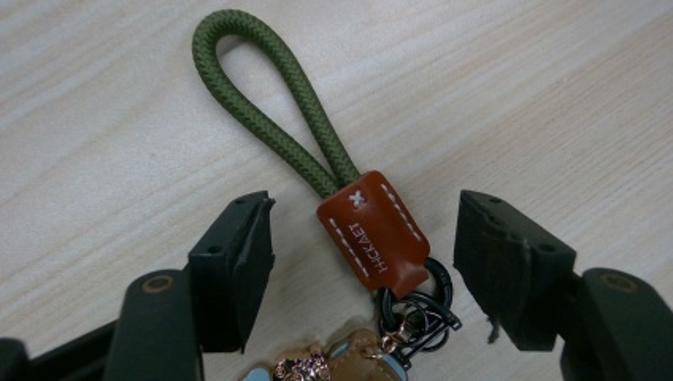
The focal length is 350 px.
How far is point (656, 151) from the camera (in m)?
0.129
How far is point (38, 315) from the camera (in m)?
0.102
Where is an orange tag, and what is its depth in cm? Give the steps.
Pixel: (362, 215)
Edges: (346, 188), (412, 289)
Size in pixels = √((412 − 346)² + (289 − 188)²) = 121 px
Physical size ≈ 3.8 cm
Distance from the camera = focal length × physical size / size in pixels = 350 × 3.8 / 121 = 11.0 cm
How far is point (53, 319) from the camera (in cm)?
10.3
